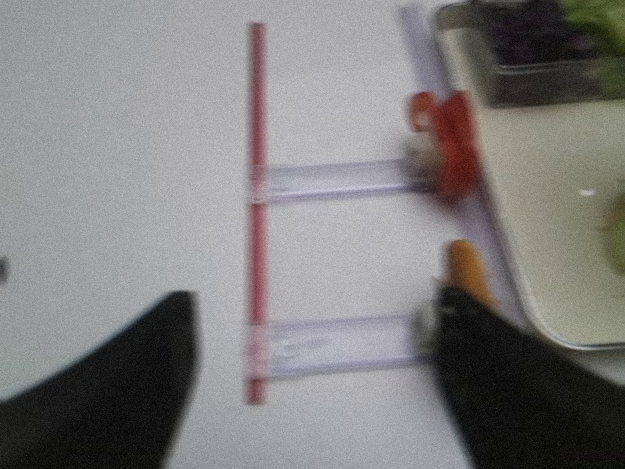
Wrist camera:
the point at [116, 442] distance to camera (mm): 62
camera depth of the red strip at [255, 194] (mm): 354
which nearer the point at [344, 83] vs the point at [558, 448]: point at [558, 448]
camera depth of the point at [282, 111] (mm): 397
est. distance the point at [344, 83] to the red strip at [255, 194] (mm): 134
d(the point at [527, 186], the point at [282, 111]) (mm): 199
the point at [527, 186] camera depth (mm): 352
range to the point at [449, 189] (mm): 325
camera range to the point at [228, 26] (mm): 449
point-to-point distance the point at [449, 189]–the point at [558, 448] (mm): 276
